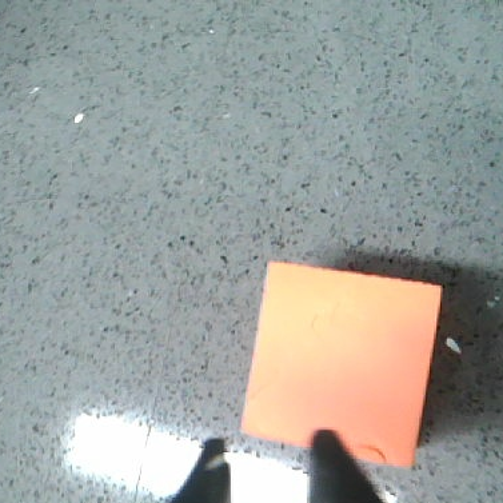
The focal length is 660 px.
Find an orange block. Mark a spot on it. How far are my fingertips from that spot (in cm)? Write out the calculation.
Where the fingertips would meet: at (283, 485), depth ≈ 11.7 cm
Orange block: at (343, 350), depth ≈ 21.8 cm
Forward = object depth − fingertip depth = 21.8 − 11.7 = 10.1 cm
Right of the fingertips ≈ 2.3 cm
Down from the fingertips ≈ -1.7 cm
Total distance = √(forward² + right² + down²) = √(10.1² + 2.3² + (-1.7)²) = 10.5 cm
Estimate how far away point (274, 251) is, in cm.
28.8
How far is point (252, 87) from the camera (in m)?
0.30
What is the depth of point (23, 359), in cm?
31.2
